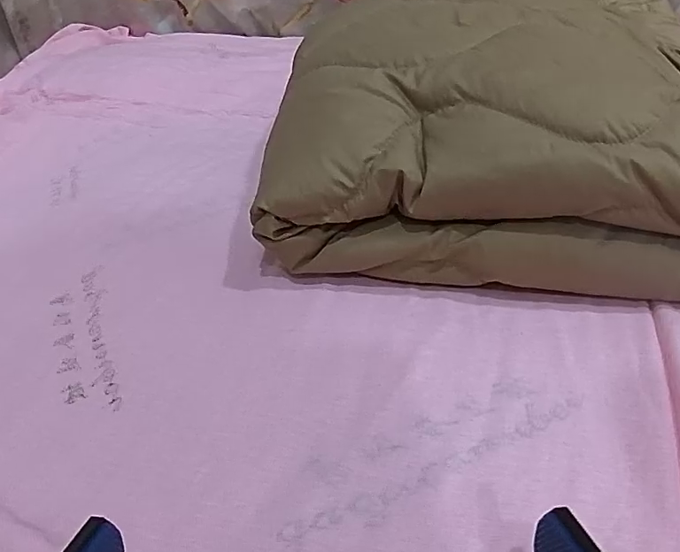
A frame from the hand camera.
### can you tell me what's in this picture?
a puffy, olive-tan folded item sits on a pink cloth with faint writing on it, and two dark gripper tips show at the bottom edge.

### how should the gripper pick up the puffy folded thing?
grip a folded edge gently and lift slowly

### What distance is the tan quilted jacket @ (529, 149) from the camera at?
~0.197 meters

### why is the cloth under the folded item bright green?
it isn't green, it's pink

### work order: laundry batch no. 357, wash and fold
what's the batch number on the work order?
the batch number is 357.

